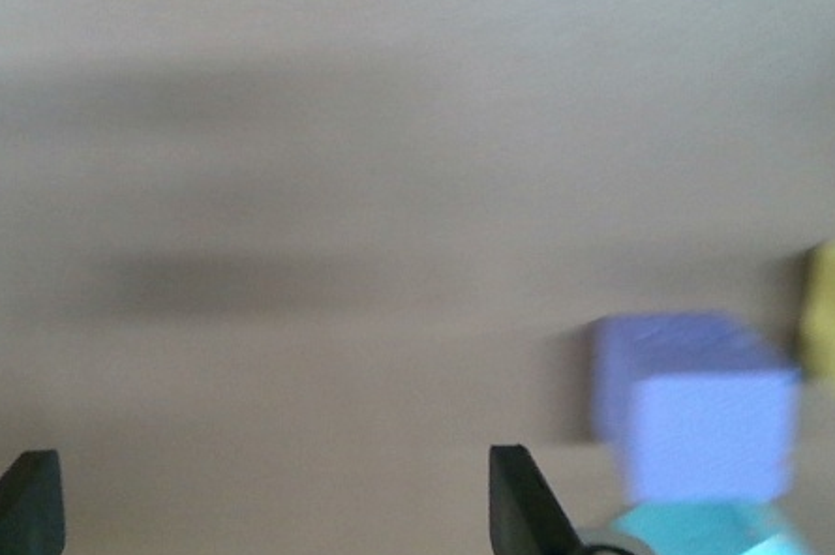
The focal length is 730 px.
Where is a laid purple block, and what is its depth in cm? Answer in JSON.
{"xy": [693, 396], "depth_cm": 29.0}
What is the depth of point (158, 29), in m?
0.329
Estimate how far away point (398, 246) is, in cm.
34.6
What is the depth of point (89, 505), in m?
0.394
